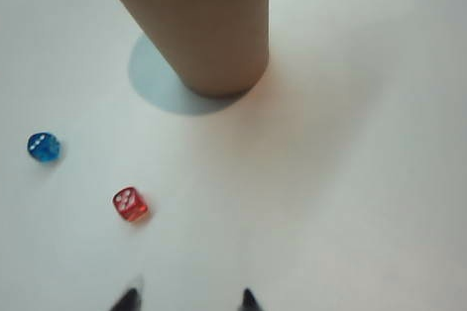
The real-world width of the red die @ (129, 205) is close to 1.3 cm.
The z-distance from the camera to the red die @ (129, 205) is 21.0 cm.
